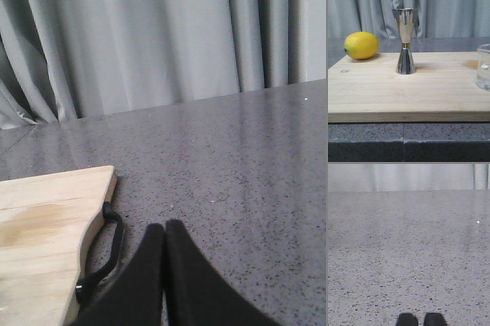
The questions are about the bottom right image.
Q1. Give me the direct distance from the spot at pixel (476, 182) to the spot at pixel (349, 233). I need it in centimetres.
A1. 31.7 cm

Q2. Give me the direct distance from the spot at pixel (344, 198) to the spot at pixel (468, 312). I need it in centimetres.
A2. 42.9 cm

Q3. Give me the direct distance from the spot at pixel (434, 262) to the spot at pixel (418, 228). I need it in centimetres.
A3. 11.4 cm

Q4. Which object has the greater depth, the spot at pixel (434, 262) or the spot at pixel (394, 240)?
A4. the spot at pixel (394, 240)

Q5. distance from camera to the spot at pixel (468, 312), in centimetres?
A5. 29.8 cm

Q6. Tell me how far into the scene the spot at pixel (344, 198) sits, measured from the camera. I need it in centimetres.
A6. 66.4 cm

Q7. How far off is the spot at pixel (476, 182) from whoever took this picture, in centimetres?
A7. 69.3 cm

